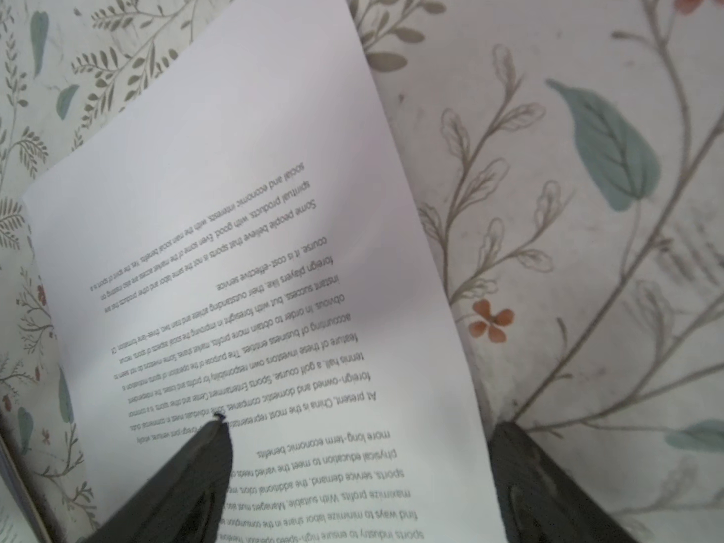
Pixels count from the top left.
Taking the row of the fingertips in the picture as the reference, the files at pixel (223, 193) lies above it.
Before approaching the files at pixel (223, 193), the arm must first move 5.4 centimetres to the left and 4.6 centimetres up.
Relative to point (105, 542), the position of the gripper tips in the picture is higher.
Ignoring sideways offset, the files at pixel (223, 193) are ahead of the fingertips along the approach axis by 6.9 centimetres.
